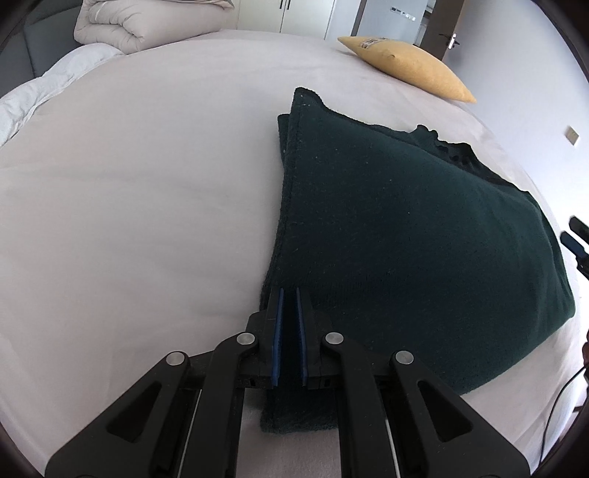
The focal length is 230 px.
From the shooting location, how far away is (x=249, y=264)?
0.412 feet

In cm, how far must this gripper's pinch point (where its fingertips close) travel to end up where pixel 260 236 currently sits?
4.0

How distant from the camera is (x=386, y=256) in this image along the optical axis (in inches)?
5.42

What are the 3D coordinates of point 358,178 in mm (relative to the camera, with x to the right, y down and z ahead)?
(53, -45, 162)

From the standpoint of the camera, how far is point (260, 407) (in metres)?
0.089

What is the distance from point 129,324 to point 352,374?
0.109 meters

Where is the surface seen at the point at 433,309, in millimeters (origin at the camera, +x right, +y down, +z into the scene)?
(98, 48, 126)

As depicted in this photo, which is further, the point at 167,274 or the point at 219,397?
the point at 167,274

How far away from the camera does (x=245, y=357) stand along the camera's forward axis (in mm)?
72

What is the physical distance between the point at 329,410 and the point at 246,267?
92mm

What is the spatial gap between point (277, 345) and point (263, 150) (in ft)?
0.514

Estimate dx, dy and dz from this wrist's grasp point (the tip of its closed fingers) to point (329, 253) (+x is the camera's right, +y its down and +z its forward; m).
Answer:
(0.024, -0.026, 0.001)

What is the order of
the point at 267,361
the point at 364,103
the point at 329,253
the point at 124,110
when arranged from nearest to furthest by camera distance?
the point at 267,361 → the point at 329,253 → the point at 124,110 → the point at 364,103

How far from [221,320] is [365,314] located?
0.078 metres

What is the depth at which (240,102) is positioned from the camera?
23.1cm

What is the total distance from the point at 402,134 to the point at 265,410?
31.8 centimetres

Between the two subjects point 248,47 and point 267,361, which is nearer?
point 267,361

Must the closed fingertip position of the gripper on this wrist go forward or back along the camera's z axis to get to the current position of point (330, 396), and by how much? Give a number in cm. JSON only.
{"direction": "back", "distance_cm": 3.7}

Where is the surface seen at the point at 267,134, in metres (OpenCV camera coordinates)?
(-0.020, -0.097, 0.198)

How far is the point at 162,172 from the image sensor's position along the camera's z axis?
6.02 inches

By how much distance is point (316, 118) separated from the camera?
0.189 meters

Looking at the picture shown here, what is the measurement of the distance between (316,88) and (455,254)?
298 mm

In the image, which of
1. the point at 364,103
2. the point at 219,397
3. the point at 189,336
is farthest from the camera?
the point at 364,103

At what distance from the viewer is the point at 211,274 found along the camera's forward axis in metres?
0.119

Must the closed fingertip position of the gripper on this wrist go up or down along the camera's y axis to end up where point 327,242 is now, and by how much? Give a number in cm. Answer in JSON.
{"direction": "up", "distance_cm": 3.3}

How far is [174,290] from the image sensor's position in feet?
0.358

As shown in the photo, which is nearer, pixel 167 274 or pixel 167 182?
pixel 167 274
